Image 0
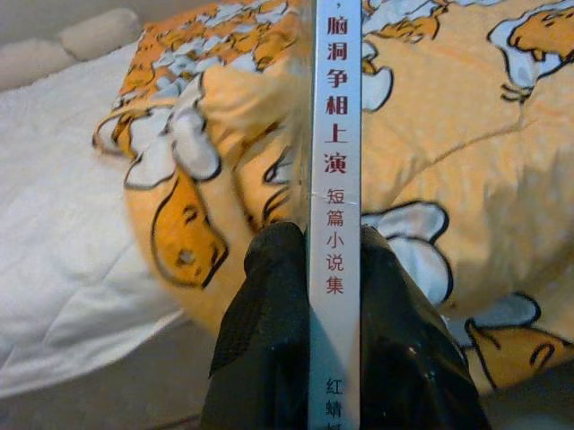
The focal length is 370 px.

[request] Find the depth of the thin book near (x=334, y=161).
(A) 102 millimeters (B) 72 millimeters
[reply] B
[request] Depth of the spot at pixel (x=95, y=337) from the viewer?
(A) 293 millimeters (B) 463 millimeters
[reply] B
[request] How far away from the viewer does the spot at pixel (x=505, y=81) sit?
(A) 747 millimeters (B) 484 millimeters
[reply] B
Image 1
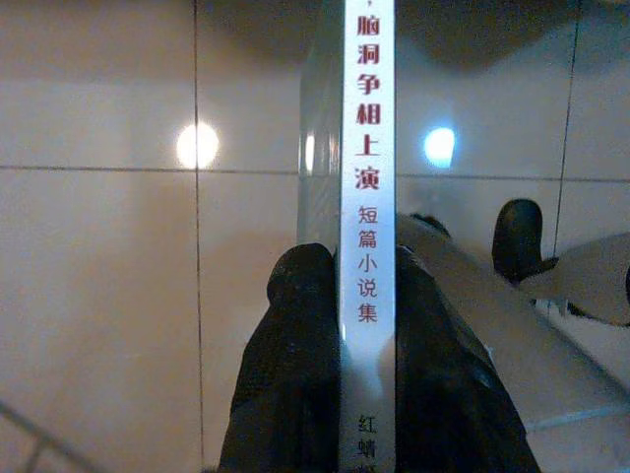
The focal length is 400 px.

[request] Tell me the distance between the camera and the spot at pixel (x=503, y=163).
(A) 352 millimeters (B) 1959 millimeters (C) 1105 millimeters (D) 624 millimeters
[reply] D
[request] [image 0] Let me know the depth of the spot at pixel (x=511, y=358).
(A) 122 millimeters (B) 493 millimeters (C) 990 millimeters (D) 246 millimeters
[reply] B
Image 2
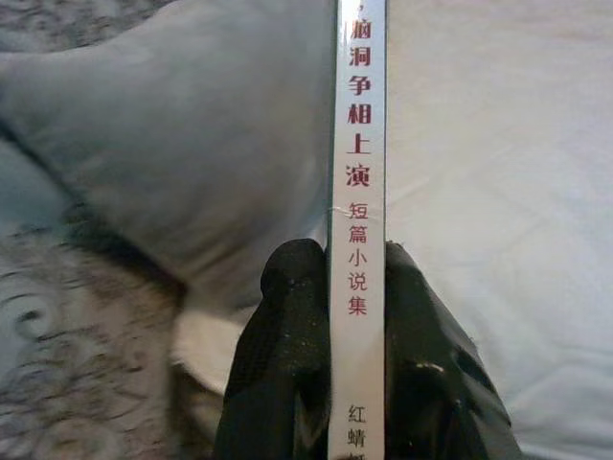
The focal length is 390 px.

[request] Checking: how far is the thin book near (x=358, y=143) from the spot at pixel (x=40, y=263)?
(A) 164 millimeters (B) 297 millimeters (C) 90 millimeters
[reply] B
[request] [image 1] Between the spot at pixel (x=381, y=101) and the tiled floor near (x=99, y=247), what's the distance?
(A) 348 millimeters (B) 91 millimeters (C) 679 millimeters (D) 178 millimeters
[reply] C
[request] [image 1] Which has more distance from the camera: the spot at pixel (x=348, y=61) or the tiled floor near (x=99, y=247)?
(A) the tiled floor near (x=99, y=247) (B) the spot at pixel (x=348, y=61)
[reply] A
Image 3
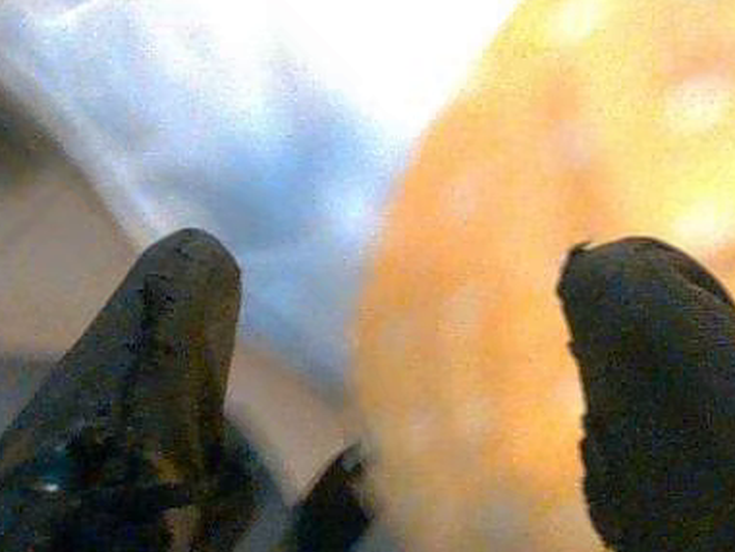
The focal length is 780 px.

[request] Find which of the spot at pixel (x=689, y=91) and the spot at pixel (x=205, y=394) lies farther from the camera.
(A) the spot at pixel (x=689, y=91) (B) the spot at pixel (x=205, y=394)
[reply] A
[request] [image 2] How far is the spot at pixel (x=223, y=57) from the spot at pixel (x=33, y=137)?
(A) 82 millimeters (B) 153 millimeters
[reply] B
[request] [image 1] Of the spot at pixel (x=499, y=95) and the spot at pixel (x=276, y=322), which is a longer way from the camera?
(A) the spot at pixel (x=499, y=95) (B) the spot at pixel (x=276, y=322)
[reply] A
